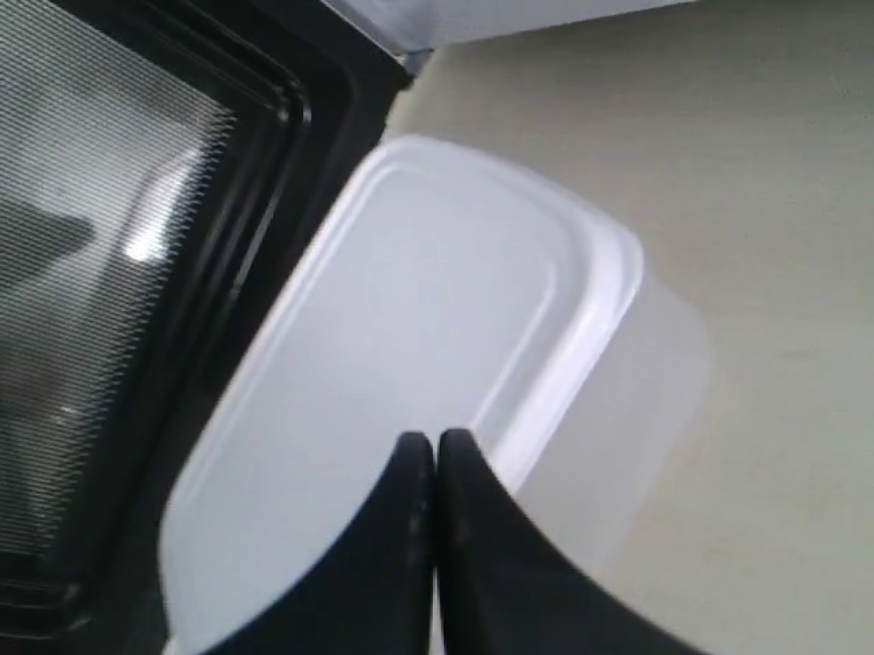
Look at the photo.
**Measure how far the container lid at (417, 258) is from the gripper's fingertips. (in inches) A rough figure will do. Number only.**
5

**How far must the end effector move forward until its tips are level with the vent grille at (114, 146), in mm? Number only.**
194

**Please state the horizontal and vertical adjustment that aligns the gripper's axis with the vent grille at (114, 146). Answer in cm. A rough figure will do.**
left by 13, up by 3

